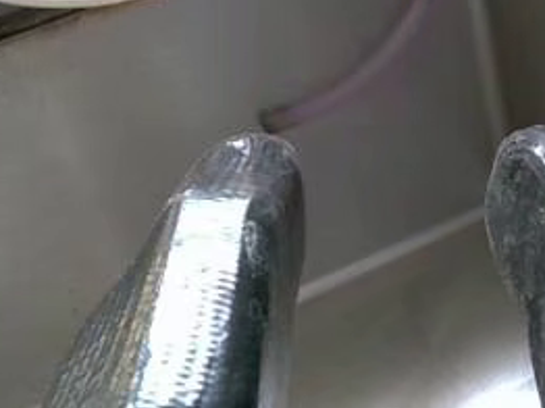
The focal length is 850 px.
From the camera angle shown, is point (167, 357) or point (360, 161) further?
point (360, 161)

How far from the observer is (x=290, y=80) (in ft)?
1.504

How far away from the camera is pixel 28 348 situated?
1.612ft

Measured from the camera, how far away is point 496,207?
0.103m

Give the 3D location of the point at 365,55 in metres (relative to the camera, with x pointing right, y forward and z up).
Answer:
(0.053, 0.463, 0.085)

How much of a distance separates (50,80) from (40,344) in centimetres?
15.8

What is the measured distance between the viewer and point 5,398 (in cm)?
50.2

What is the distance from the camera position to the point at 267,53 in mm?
447

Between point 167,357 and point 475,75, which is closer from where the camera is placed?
point 167,357

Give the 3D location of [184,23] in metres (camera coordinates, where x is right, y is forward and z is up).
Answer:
(-0.045, 0.428, 0.094)

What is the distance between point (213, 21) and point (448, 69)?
145 mm

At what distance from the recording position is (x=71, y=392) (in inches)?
2.59

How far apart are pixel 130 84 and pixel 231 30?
0.060 meters

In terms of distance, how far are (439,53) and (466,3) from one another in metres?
0.033

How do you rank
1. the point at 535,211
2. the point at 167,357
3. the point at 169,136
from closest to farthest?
the point at 167,357
the point at 535,211
the point at 169,136

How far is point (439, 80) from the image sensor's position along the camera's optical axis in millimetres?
484

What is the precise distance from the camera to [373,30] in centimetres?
45.8

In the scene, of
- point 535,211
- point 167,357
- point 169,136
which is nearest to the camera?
point 167,357

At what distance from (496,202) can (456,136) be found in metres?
0.412

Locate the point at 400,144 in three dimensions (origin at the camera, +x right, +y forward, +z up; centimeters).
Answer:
(7.8, 49.6, 3.6)

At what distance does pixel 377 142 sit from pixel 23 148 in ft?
0.648

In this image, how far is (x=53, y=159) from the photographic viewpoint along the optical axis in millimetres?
444
